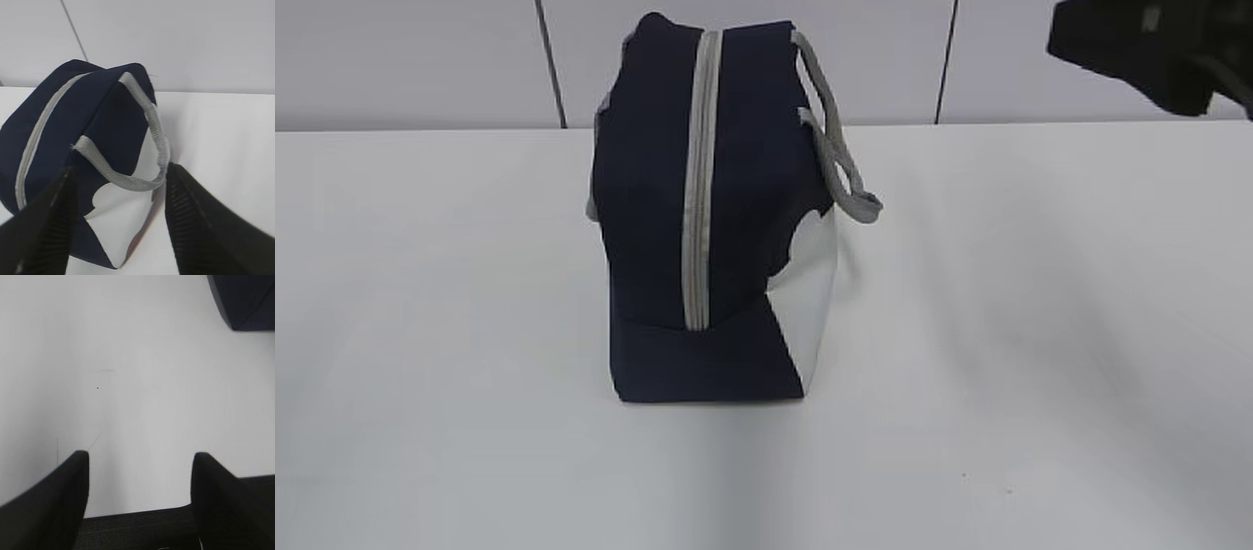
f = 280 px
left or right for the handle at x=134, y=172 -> Right
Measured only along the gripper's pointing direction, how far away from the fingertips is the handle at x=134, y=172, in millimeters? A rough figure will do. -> 196 mm
